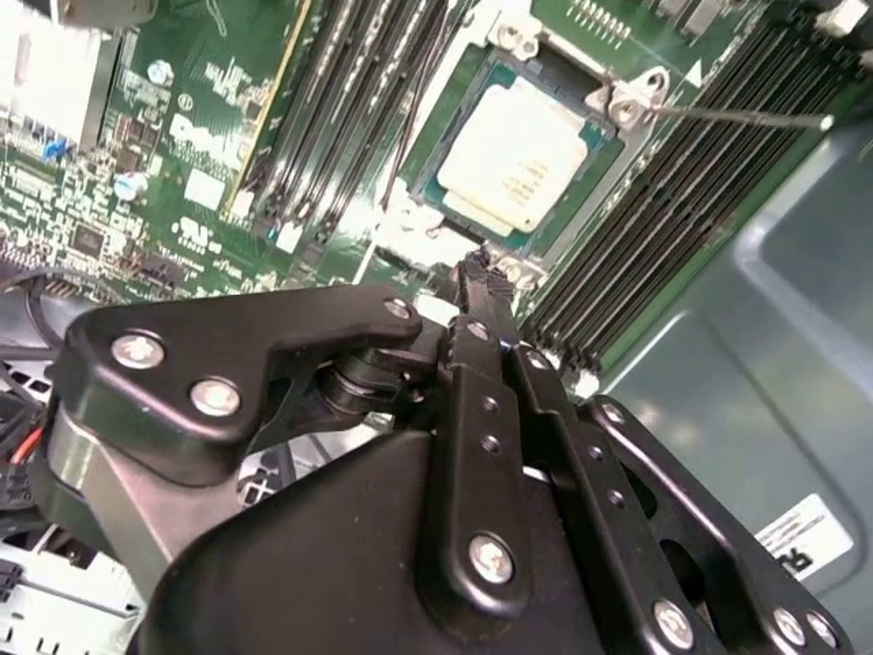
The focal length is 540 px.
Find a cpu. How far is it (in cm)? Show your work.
Location: (517, 149)
Edges: (474, 220), (552, 98)
Size in the image = sqrt((552 - 474)^2 + (220 - 98)^2) = 145 px
Actual size: about 4.9 cm
Depth = focal length * actual size / size in the image = 540 * 4.9 / 145 = 18.2 cm
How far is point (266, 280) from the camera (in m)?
0.226
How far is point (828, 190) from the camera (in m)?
0.184
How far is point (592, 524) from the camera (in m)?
0.079
